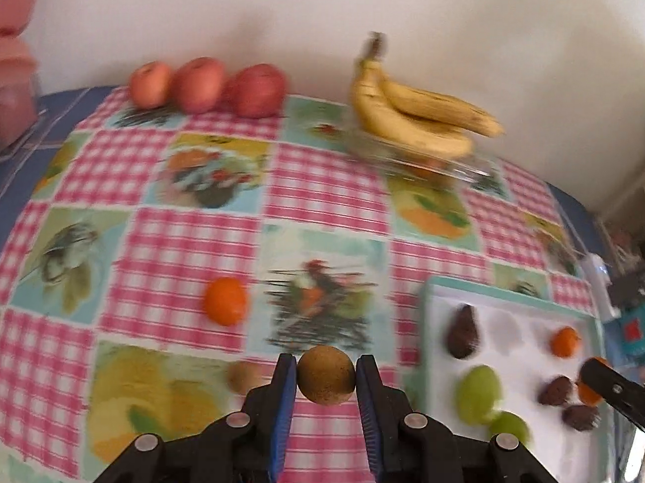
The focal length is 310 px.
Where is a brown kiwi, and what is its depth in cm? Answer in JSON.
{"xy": [326, 374], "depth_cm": 11.6}
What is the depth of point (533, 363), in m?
0.263
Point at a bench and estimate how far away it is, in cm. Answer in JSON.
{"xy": [327, 191], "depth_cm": 29.5}
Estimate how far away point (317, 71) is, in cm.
35.6
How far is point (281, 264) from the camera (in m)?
0.252
